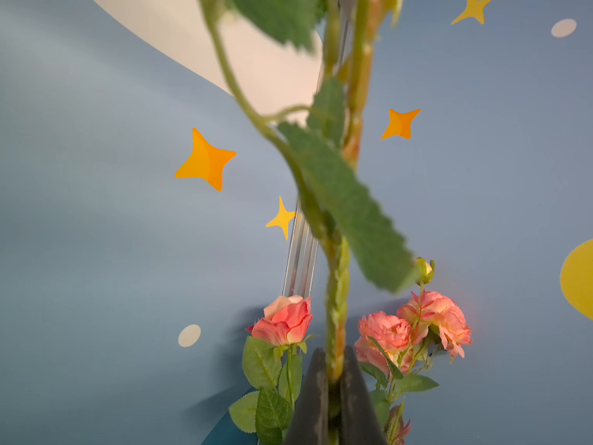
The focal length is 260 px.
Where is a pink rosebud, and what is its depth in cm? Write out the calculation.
Location: (282, 327)
Edges: (257, 321), (311, 319)
Size in the image = √((311 - 257)² + (321 - 319)²) = 54 px
Physical size ≈ 6.7 cm
Distance = focal length · physical size / size in the image = 260 · 6.7 / 54 = 32.3 cm
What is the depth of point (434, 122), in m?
0.378
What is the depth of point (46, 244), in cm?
21.4
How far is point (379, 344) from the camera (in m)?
0.275
